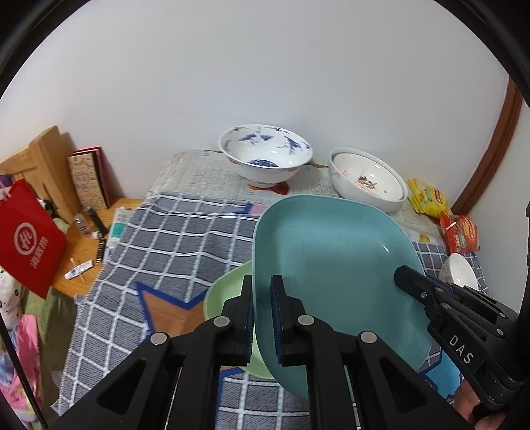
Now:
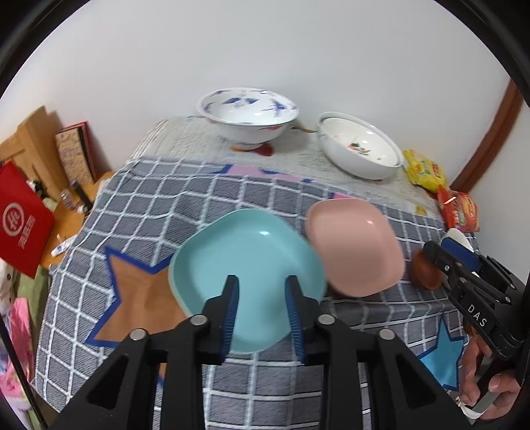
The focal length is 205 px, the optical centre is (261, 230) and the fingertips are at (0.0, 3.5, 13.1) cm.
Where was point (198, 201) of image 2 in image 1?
[225, 241]
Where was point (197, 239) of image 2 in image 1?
[228, 278]
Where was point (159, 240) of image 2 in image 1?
[191, 278]
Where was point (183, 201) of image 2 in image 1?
[211, 240]
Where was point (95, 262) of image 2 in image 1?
[126, 297]
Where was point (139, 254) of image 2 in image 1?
[172, 291]
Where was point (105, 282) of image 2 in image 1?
[138, 316]
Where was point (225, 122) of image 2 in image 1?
[246, 163]
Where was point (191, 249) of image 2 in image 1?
[223, 287]
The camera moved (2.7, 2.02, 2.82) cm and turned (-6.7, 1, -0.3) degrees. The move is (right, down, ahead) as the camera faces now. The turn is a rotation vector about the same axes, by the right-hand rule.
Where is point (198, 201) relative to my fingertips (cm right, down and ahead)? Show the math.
In image 1: (225, 241)
Lens distortion: too large to triangulate
Depth: about 26.2 cm
Right of the camera: about -8.4 cm
Down from the camera: about -3.8 cm
Offset = (right, down, depth) - fingertips = (-8.4, -3.8, 26.2) - (0.0, 3.5, 13.1) = (-8.4, -7.3, 13.1) cm
Between the fingers? no
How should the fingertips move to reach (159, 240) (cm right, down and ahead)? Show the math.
In image 1: (191, 278)
Lens distortion: too large to triangulate
Depth: about 21.8 cm
Right of the camera: about -12.0 cm
Down from the camera: about 1.2 cm
Offset = (right, down, depth) - fingertips = (-12.0, 1.2, 21.8) - (0.0, 3.5, 13.1) = (-12.0, -2.3, 8.7) cm
Between the fingers? no
